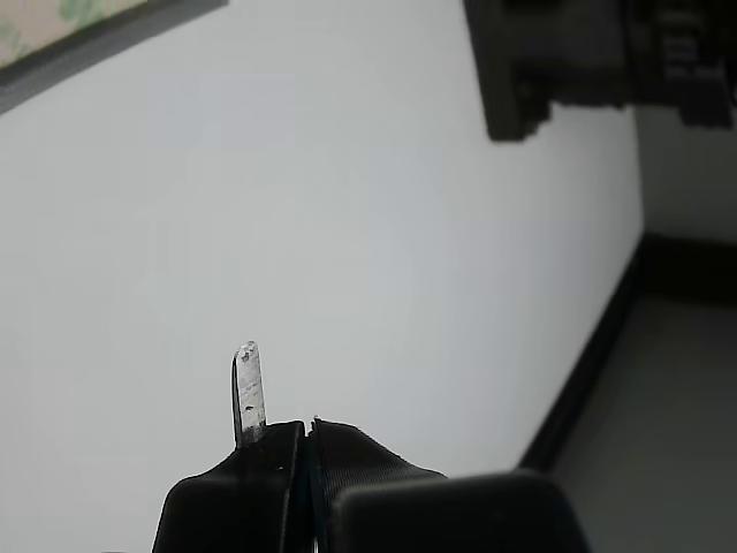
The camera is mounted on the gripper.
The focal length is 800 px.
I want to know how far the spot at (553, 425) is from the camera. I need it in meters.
approx. 0.771 m

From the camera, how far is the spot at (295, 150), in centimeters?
approx. 34.7 cm

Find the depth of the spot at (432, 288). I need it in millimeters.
approx. 482 mm

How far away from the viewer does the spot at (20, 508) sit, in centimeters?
approx. 23.4 cm

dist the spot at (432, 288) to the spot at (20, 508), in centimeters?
approx. 30.1 cm

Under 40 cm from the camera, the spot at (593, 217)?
no

